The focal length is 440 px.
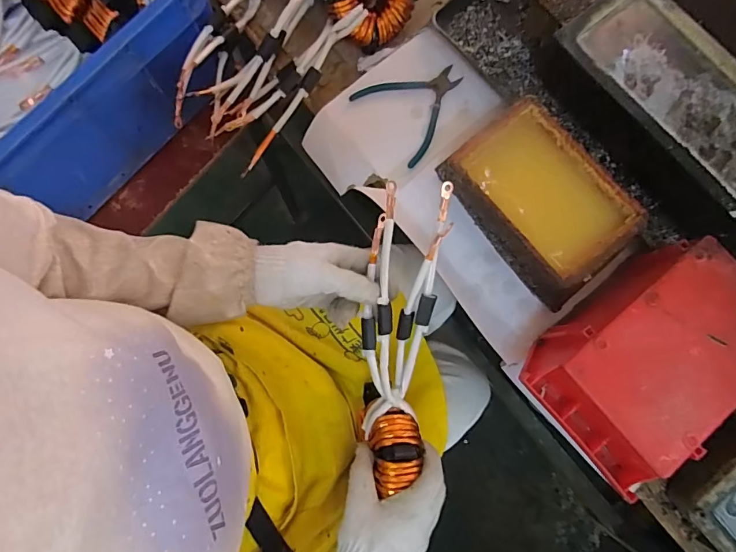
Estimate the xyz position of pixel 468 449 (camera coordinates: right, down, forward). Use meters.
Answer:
(0.303, 0.522, 1.334)

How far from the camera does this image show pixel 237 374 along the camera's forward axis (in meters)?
0.449

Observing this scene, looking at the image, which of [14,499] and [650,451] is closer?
[14,499]

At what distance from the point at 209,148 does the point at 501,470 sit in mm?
1157

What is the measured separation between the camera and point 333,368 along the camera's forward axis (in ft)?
1.812

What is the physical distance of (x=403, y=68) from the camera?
0.602 m

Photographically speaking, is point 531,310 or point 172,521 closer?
point 172,521

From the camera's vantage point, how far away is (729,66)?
513 millimetres

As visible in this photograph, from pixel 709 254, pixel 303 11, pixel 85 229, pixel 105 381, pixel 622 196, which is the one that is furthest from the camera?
pixel 303 11

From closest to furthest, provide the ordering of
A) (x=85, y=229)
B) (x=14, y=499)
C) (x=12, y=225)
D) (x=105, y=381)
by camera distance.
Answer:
(x=14, y=499), (x=105, y=381), (x=12, y=225), (x=85, y=229)

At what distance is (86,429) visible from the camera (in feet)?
0.665

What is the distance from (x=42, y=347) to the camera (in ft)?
0.674

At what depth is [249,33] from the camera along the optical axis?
649mm

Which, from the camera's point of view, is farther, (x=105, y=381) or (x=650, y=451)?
(x=650, y=451)

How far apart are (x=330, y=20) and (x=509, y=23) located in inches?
9.77

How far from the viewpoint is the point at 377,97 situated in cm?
59.5

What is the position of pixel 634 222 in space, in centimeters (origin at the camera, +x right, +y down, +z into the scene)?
(30.3, -6.1, 50.4)

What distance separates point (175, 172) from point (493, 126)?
0.493 meters

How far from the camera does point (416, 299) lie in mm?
434

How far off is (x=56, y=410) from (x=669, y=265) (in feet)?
1.698

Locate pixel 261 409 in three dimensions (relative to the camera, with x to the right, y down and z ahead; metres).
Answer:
(-0.109, 0.136, 0.455)

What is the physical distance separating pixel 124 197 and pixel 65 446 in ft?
1.962

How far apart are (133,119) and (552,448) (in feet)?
3.809
